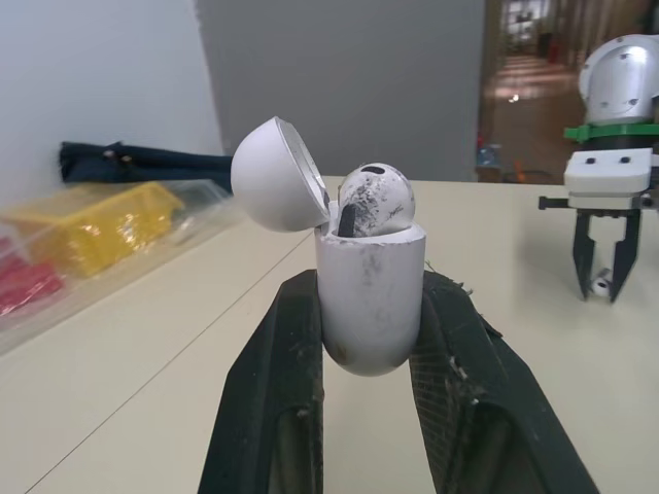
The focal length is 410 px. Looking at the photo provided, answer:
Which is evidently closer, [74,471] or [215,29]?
[74,471]

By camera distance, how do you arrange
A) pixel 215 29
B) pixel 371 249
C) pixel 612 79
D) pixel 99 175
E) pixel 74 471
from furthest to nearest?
1. pixel 215 29
2. pixel 99 175
3. pixel 612 79
4. pixel 74 471
5. pixel 371 249

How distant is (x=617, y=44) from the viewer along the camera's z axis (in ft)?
1.01

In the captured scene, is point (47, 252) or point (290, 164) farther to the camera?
point (47, 252)

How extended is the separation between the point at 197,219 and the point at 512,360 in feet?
1.72

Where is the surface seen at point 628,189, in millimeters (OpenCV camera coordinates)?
(200, -40, 267)

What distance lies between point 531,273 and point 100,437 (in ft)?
1.24

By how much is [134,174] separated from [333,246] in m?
0.55

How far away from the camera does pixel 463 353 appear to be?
0.06 meters

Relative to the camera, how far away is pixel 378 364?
76 mm

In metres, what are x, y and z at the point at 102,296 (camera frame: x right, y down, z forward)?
(-0.244, 0.052, 0.435)

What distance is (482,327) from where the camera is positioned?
68mm

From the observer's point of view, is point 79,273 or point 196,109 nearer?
point 79,273

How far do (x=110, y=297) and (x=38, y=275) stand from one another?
0.08 m

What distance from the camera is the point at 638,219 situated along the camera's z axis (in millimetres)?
306

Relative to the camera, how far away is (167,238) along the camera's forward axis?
52.2 centimetres

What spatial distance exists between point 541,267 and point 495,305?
8.1 cm

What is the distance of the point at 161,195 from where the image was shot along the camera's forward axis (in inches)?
21.66

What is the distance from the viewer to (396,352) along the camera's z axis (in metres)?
0.07

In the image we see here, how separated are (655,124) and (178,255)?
49.6 centimetres

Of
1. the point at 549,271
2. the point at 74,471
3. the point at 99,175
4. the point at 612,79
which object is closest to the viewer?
the point at 74,471

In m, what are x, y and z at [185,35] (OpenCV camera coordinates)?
(-0.282, -0.422, 0.792)

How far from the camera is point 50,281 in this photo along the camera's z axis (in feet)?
1.41
